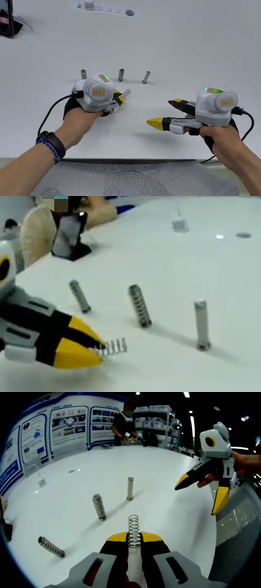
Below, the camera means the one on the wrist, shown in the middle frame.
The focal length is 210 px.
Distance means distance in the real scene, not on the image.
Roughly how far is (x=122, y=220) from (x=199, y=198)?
423 millimetres

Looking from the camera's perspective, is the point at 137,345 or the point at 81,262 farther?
the point at 81,262

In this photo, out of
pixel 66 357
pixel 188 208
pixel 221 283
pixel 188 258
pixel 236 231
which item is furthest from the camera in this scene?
pixel 188 208

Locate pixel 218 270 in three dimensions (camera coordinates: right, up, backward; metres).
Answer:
(0.146, 0.042, -0.331)

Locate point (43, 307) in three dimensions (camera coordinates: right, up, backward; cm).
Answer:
(-9.8, -1.3, -22.4)

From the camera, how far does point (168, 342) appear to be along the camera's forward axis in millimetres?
233

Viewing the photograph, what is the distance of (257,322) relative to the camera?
216 millimetres

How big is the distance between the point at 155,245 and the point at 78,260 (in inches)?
8.87

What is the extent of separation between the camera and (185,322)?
0.824ft

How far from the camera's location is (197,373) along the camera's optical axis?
18.7 cm

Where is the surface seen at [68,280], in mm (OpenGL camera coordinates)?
(-144, 33, -481)

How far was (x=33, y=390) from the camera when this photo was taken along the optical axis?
0.733 feet

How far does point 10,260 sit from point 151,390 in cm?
18.9

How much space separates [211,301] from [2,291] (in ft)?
0.83

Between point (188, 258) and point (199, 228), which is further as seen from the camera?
point (199, 228)

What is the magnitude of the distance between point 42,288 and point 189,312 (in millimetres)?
375

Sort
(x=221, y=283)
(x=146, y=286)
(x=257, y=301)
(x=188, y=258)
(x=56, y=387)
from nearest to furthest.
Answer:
(x=56, y=387) < (x=257, y=301) < (x=221, y=283) < (x=146, y=286) < (x=188, y=258)

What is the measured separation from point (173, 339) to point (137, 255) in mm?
284

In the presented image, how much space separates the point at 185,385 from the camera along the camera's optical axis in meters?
0.18

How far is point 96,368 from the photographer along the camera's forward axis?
229 millimetres

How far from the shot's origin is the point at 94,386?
0.682ft

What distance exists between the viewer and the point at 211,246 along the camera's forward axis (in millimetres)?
419

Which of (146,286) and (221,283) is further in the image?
(146,286)
